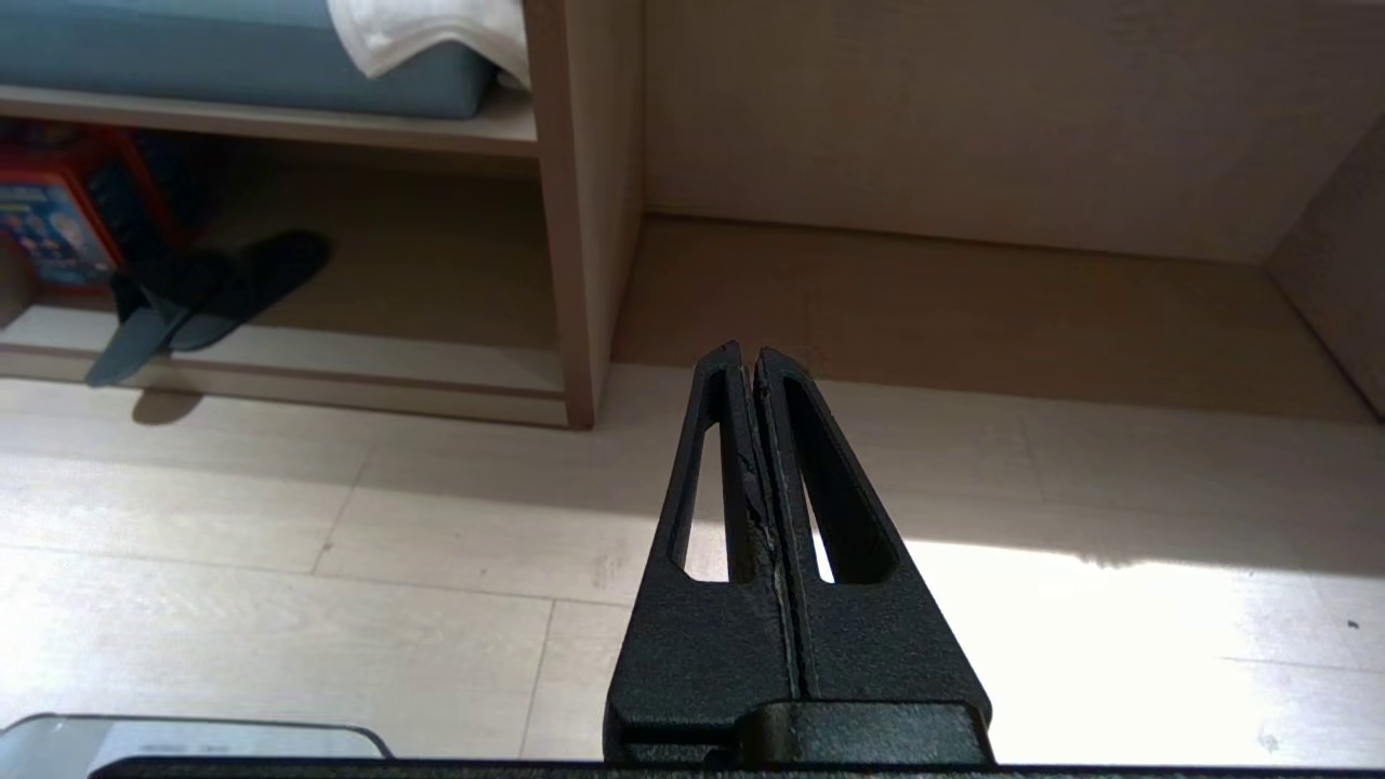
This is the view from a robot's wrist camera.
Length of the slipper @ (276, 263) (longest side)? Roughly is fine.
It measures roughly 0.26 metres.
